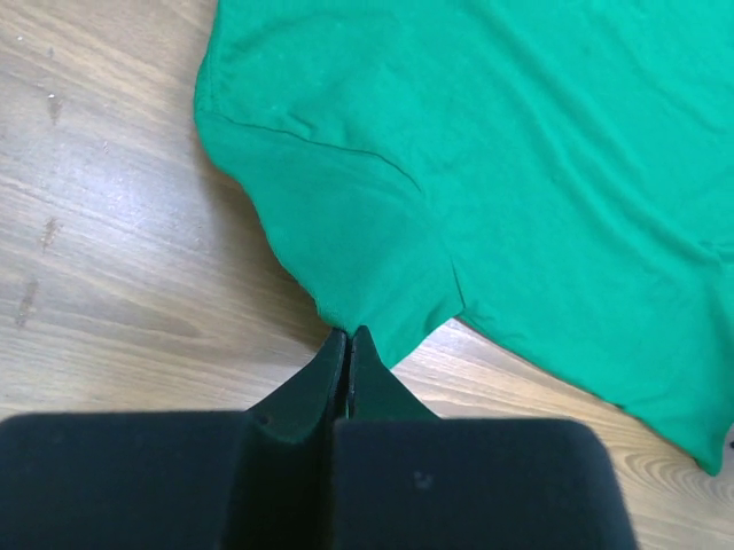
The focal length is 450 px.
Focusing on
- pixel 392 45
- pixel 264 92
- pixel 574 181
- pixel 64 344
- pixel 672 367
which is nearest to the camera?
pixel 64 344

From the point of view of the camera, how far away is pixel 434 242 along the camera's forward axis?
0.298 meters

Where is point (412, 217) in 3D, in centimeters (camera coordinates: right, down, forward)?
(2.7, -4.0, 28.7)

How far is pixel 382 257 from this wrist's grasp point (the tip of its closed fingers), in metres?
0.122

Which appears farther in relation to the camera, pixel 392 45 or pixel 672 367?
pixel 672 367

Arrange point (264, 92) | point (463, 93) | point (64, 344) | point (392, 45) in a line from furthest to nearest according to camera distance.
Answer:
point (463, 93) → point (392, 45) → point (264, 92) → point (64, 344)

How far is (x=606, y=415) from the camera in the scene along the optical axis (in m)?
0.380

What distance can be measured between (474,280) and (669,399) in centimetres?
25.5

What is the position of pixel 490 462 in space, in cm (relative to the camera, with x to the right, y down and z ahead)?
(0.9, 1.3, 3.2)

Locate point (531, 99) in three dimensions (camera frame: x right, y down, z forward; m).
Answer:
(0.123, -0.138, 0.340)

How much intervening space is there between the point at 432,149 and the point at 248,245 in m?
0.139

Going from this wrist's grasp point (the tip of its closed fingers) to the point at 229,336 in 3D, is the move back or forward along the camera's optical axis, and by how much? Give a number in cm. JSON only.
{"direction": "forward", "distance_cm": 9.7}

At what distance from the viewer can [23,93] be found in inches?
8.10

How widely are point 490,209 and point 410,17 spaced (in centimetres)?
13.9

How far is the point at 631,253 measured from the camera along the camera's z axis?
0.392 metres

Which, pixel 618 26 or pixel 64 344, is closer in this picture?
pixel 64 344

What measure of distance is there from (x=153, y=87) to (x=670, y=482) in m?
0.525

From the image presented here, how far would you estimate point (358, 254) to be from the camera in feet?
0.845

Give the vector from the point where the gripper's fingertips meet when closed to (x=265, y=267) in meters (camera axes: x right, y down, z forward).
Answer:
(-0.053, -0.026, 0.105)

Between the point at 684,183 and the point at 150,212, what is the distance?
1.518ft

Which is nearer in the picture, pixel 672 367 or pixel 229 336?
pixel 229 336

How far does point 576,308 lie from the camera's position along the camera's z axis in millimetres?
361

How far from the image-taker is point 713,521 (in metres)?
0.448

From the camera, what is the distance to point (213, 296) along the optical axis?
0.242m

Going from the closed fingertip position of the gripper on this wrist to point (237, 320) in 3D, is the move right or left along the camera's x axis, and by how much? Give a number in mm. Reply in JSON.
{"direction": "left", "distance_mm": 67}

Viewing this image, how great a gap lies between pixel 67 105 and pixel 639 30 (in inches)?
17.70

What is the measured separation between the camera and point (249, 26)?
247 millimetres
